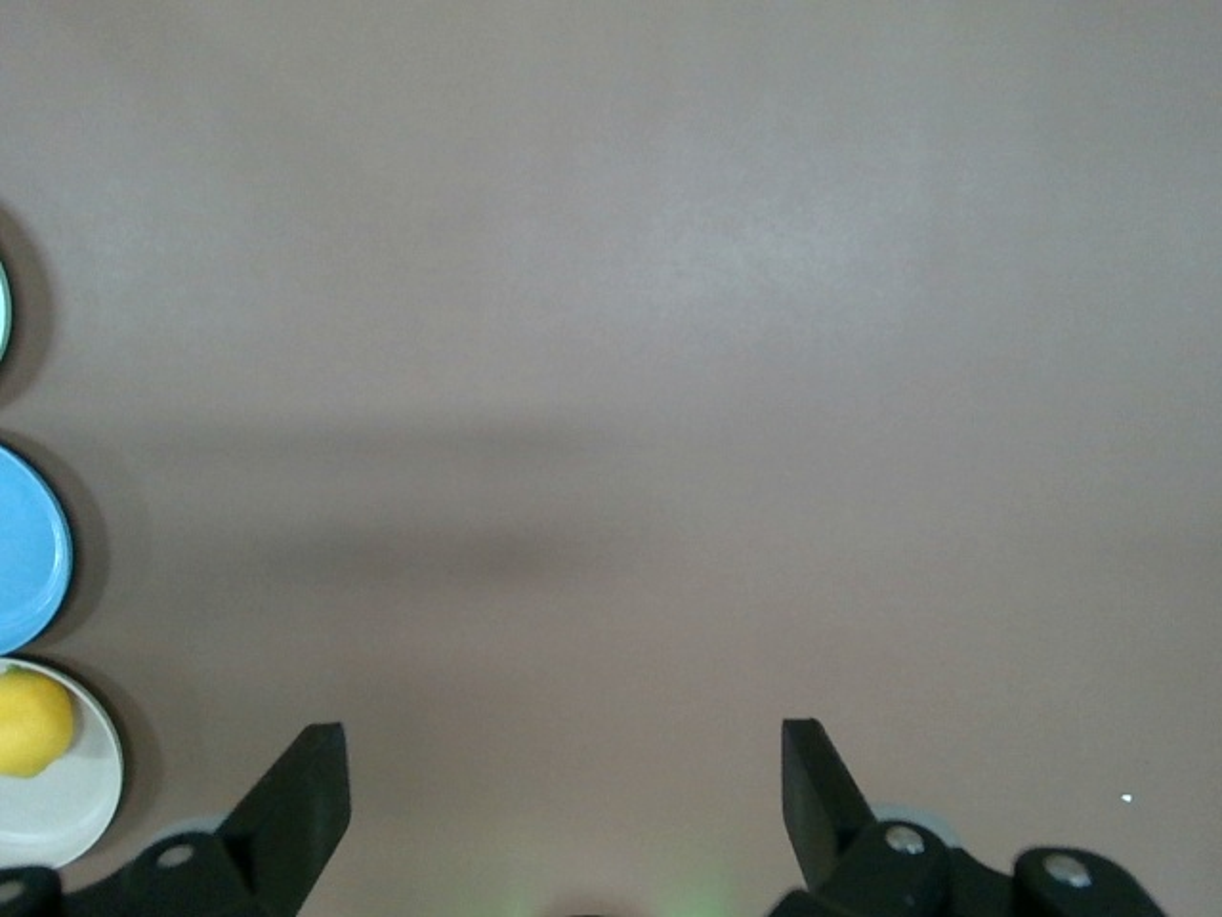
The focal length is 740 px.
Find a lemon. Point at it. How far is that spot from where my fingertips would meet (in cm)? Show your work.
Where the fingertips would meet: pixel (567, 730), depth ≈ 16.4 cm
Lemon: pixel (33, 723), depth ≈ 59.8 cm
Ahead = object depth − fingertip depth = 59.8 − 16.4 = 43.4 cm
Right of the fingertips ≈ -46.5 cm
Down from the fingertips ≈ 15.4 cm
Total distance = √(ahead² + right² + down²) = √(43.4² + (-46.5)² + 15.4²) = 65.4 cm
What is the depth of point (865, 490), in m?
0.609
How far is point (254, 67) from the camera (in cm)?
55.8
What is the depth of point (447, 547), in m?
0.622
